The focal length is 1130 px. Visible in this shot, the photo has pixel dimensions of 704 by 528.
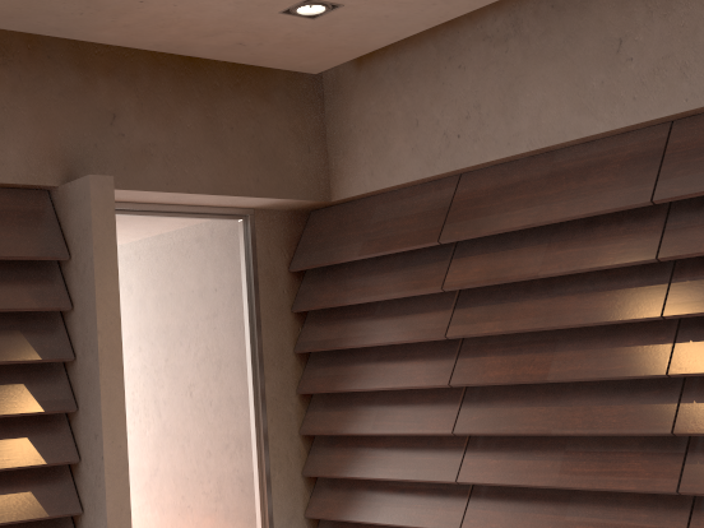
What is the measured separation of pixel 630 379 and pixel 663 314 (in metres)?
0.32

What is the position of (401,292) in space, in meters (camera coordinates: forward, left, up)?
(4.70, -0.20, -0.12)

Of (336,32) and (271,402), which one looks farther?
(271,402)

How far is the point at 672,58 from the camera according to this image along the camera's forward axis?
384cm

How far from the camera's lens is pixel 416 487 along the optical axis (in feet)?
15.5

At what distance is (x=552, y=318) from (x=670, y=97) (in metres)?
0.86

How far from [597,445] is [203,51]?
82.3 inches

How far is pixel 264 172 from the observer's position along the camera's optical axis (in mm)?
4934

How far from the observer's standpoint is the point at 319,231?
525 cm

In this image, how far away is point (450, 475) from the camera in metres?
4.48

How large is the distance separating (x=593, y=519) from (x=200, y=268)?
2.01m

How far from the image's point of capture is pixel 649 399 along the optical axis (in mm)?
3864

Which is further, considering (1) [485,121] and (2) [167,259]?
(2) [167,259]

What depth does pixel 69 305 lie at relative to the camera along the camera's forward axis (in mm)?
4163

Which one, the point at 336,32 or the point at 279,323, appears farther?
the point at 279,323

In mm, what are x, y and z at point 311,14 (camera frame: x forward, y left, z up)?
(4053, 145, 887)

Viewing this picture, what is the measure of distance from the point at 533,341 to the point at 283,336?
137 cm

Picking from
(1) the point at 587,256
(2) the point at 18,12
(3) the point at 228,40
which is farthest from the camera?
(3) the point at 228,40

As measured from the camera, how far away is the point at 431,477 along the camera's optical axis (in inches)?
179

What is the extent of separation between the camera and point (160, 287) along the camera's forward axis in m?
4.85

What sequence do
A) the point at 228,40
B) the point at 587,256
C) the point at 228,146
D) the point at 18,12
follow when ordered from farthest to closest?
1. the point at 228,146
2. the point at 228,40
3. the point at 587,256
4. the point at 18,12

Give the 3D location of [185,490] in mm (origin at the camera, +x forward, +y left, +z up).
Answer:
(4807, 716, -975)

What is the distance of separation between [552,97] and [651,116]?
429mm
